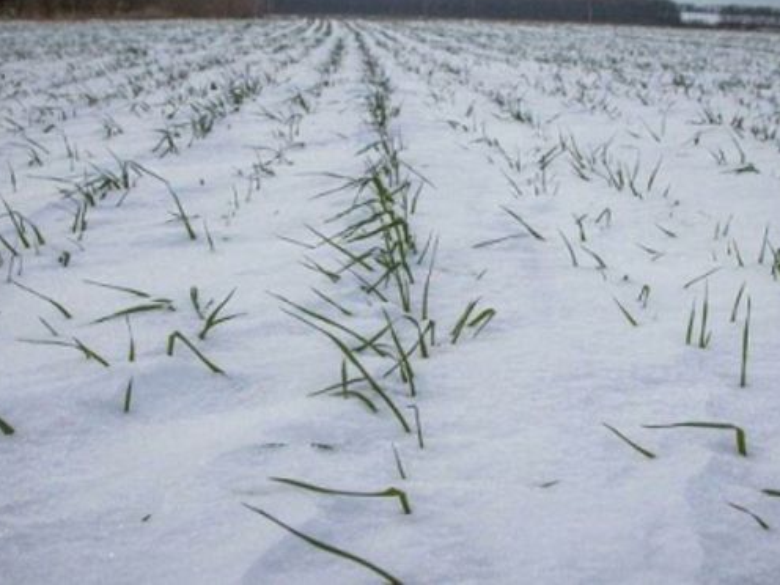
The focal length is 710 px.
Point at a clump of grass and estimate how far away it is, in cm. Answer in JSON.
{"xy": [351, 493], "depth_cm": 40.4}
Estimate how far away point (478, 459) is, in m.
0.408
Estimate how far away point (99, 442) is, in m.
0.409
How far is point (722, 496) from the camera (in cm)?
40.5
